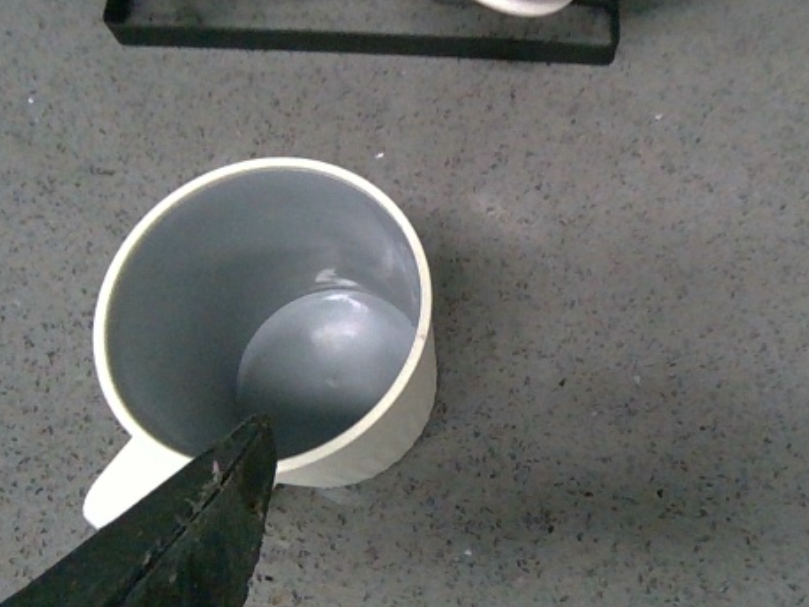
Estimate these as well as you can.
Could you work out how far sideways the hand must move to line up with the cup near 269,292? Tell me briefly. Close to 0.090 meters left.
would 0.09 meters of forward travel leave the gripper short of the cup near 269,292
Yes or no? yes
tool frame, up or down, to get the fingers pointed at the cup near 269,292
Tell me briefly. Move down.
